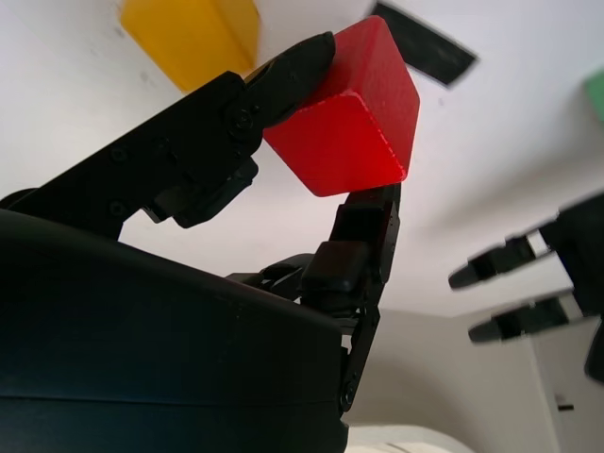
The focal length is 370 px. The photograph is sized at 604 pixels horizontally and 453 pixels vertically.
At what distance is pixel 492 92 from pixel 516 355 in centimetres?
149.1

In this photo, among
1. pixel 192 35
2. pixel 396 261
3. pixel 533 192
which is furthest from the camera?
pixel 396 261

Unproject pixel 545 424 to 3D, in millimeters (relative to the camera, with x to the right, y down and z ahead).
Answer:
(906, 758, 1415)

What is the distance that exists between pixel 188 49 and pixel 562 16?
21.1 cm

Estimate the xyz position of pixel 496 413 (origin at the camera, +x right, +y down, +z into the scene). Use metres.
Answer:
(0.661, 0.659, 1.299)

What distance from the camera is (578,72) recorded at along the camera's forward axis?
0.249 meters

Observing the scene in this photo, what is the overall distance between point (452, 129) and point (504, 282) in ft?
1.666

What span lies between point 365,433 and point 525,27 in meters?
0.805

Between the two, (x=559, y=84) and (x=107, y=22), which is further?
(x=559, y=84)

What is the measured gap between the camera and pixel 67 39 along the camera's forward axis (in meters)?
0.225

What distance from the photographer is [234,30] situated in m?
0.170

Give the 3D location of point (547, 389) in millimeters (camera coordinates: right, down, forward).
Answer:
(970, 659, 1496)

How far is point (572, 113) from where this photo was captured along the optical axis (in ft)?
0.934

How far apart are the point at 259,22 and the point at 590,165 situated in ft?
1.094

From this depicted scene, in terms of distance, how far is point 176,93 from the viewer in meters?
0.267

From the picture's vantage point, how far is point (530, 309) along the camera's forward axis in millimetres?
300

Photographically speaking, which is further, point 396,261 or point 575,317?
point 396,261

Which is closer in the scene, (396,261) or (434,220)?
(434,220)

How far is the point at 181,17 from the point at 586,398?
2.105 meters

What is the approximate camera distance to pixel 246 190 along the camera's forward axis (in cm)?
38.6

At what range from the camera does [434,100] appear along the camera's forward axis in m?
0.272

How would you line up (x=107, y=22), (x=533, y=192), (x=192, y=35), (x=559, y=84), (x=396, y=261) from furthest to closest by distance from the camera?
(x=396, y=261)
(x=533, y=192)
(x=559, y=84)
(x=107, y=22)
(x=192, y=35)

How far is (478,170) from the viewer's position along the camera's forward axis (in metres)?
0.355
